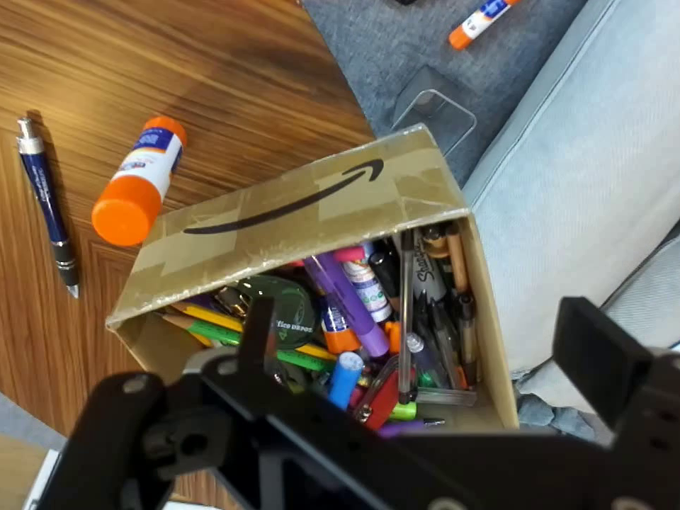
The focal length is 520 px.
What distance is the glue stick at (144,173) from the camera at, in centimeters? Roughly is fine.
~26 cm
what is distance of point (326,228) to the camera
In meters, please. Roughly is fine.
~0.27 m
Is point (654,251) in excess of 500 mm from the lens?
yep
